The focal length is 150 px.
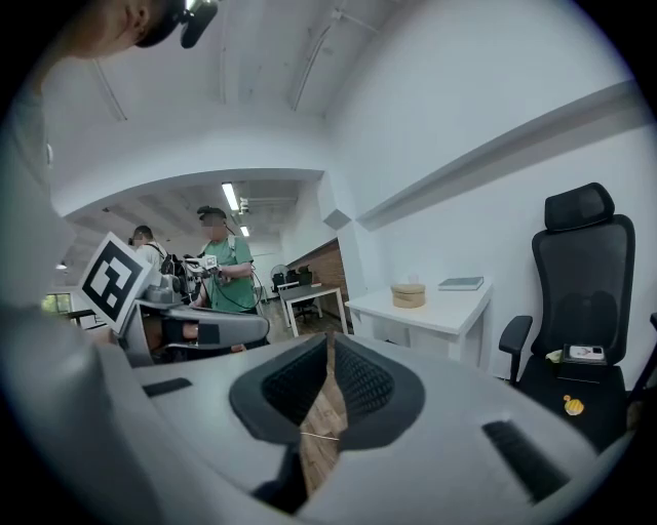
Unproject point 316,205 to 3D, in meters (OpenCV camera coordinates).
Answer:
(-0.223, -0.907, 2.606)

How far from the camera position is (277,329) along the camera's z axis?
2876mm

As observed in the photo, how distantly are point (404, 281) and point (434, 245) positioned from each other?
1.415 feet

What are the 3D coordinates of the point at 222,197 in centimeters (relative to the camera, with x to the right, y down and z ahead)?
(-292.5, -164.3, 356.5)

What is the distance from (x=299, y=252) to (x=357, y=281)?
2681 mm

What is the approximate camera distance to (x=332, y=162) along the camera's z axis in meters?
1.582

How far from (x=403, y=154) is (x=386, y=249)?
840 mm

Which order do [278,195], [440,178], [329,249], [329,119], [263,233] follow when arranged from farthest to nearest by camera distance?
1. [263,233]
2. [278,195]
3. [329,249]
4. [329,119]
5. [440,178]

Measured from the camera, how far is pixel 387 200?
3.747 feet

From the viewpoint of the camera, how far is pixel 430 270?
1038mm

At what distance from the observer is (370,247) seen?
1.583 metres

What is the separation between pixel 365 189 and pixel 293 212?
3.144 meters

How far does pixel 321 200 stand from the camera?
179.5 centimetres

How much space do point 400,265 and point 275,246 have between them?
5686 mm

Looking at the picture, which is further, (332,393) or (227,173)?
(227,173)

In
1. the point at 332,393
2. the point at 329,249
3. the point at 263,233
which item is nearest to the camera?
the point at 332,393

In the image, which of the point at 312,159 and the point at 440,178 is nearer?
the point at 440,178

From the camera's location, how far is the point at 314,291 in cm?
209.8

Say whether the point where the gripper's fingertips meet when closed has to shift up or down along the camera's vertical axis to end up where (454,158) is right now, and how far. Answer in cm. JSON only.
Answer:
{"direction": "up", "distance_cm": 58.5}

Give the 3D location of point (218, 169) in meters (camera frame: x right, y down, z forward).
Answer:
(-1.075, -0.850, 1.182)

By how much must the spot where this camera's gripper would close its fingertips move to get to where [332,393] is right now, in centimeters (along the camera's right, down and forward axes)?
(2.9, 108.9, 94.4)

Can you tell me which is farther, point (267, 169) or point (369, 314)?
point (267, 169)

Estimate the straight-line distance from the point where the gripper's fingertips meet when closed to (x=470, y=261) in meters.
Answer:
1.096

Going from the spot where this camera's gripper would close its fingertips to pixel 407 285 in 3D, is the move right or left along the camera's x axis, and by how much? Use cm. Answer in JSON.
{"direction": "right", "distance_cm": 44.7}

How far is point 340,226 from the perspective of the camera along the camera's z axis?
5.853ft

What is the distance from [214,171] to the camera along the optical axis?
1.179 m

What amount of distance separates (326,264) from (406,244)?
5.862ft
